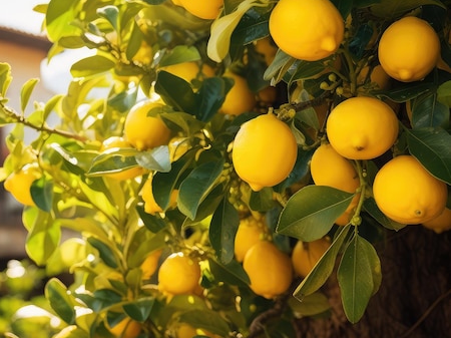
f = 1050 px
Question: What distance is the ripe lemon at pixel (x=335, y=176) from the camera at in m? Format: JSON
Answer: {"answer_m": 1.02}

Question: From where the camera stands, is the spot at pixel (x=127, y=206) or the spot at pixel (x=405, y=53) closer? Format: JSON
Answer: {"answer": "spot at pixel (x=405, y=53)"}

Question: Estimate depth: the spot at pixel (x=437, y=237). I need it in m. Format: JSON
Answer: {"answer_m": 1.36}

